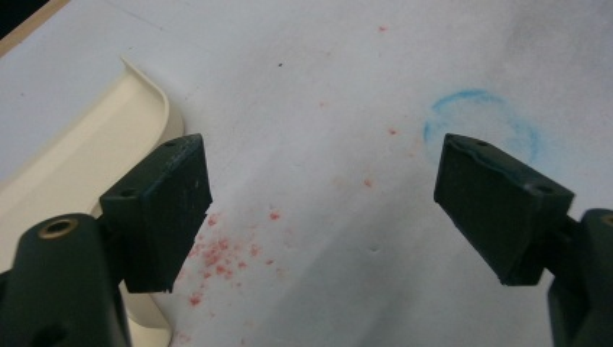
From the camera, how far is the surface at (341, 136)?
Approximately 0.157 m
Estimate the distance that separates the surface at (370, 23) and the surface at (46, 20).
Approximately 0.320 m
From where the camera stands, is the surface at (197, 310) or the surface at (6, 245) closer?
The surface at (197, 310)
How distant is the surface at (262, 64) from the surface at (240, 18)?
Approximately 0.055 m
